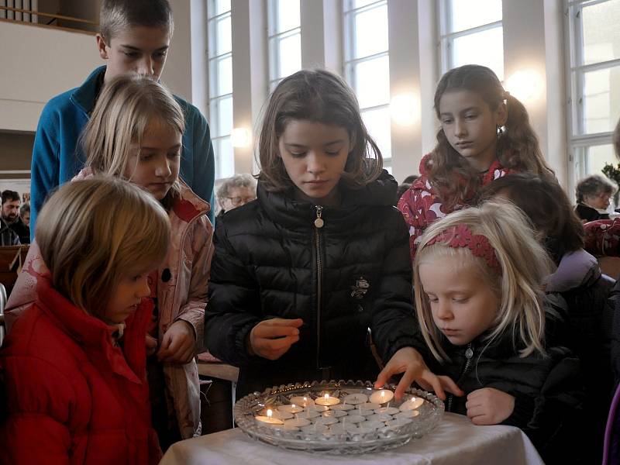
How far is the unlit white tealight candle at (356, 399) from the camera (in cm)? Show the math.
Endpoints: (343, 400), (368, 397)
Actual size ≈ 5.2 cm
Size in the image = √((368 − 343)² + (400 − 397)²) = 25 px
Focal length ≈ 690 px
Distance from the camera = focal length × actual size ÷ size in the image = 690 × 5.2 ÷ 25 = 143.5 cm
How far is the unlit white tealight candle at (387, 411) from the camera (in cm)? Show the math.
Endpoints: (375, 410), (399, 411)
Actual size ≈ 4.8 cm
Size in the image = √((399 − 375)² + (411 − 410)²) = 24 px
Distance from the camera = focal length × actual size ÷ size in the image = 690 × 4.8 ÷ 24 = 138.0 cm
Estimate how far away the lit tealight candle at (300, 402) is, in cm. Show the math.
Endpoints: (290, 400), (314, 400)
Actual size ≈ 5.1 cm
Size in the image = 314 − 290 = 24 px
Distance from the camera = focal length × actual size ÷ size in the image = 690 × 5.1 ÷ 24 = 146.6 cm
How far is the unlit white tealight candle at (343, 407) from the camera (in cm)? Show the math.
Endpoints: (330, 407), (354, 409)
Actual size ≈ 5.1 cm
Size in the image = √((354 − 330)² + (409 − 407)²) = 24 px
Distance from the camera = focal length × actual size ÷ size in the image = 690 × 5.1 ÷ 24 = 146.6 cm
